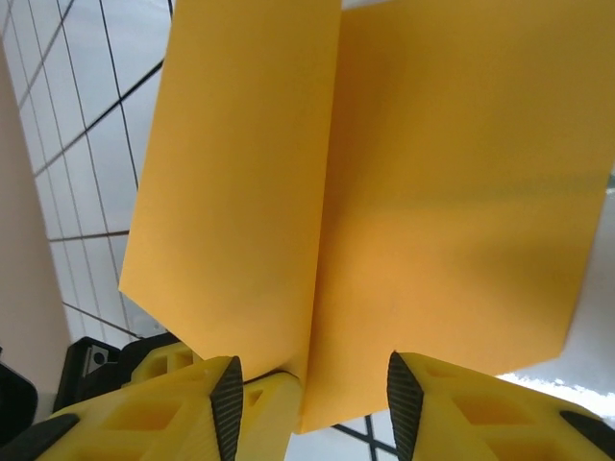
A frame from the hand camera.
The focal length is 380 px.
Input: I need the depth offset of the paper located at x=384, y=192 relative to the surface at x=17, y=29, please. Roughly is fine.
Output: About -339 millimetres
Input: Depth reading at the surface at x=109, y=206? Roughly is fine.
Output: About 350 millimetres
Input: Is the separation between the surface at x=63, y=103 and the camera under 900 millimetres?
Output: Yes
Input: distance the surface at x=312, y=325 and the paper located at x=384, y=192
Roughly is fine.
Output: About 73 millimetres
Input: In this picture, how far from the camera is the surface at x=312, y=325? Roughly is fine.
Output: About 174 millimetres
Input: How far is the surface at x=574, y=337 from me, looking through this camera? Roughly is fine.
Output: About 100 millimetres
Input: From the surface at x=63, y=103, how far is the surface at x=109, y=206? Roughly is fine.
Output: About 139 millimetres
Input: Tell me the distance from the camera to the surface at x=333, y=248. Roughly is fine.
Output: About 156 millimetres
